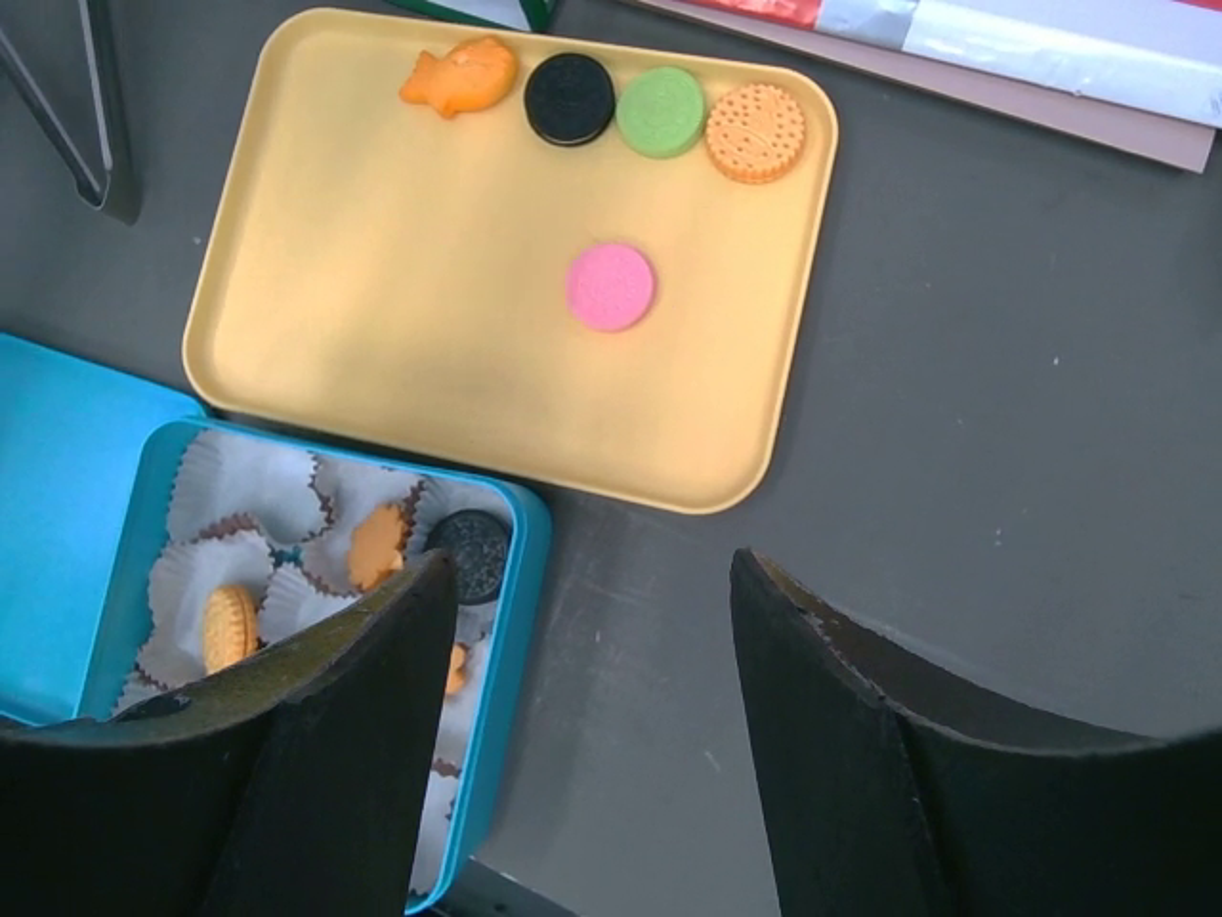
(1) To make the orange cookie near x=757, y=125's bounding box enclose the blue tin lid near x=79, y=419 as well, do you extend it on the right or left side?
Solution: Left
(2) Would the part of the tray near x=379, y=297 be in the half of this photo touching the neighbouring image if the neighbour went on the right?
Solution: No
(3) Is a leftward move in the image the correct choice for getting from the orange cookie near x=757, y=125 to the black cookie near x=569, y=90?
Solution: Yes
(4) To push the blue tin lid near x=79, y=419 toward the black cookie near x=569, y=90, should I put my hand on the right or left side of the blue tin lid near x=79, y=419, as seen from the camera?
Solution: Left
(5) Would the tray near x=379, y=297 be on the left or right hand side of a person facing the camera head-on?
Solution: Right
